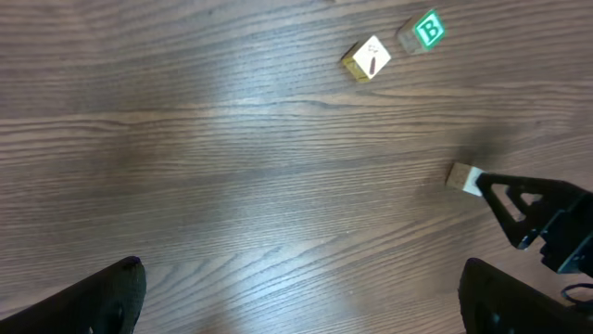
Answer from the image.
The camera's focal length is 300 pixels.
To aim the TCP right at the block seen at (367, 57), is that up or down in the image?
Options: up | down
up
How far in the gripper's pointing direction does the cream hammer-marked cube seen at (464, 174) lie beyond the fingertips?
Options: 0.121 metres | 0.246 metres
0.246 metres
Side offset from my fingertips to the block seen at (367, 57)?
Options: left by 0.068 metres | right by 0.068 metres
right by 0.068 metres
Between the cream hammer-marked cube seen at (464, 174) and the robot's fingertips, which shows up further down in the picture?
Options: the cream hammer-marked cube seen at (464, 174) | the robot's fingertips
the robot's fingertips
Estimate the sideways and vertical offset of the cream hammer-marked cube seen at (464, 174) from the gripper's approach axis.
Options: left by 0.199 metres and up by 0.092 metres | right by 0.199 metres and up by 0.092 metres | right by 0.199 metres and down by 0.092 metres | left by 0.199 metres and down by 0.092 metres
right by 0.199 metres and down by 0.092 metres
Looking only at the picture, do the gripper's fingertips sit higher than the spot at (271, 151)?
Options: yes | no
no
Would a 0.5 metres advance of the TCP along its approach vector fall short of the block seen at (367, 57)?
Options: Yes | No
No
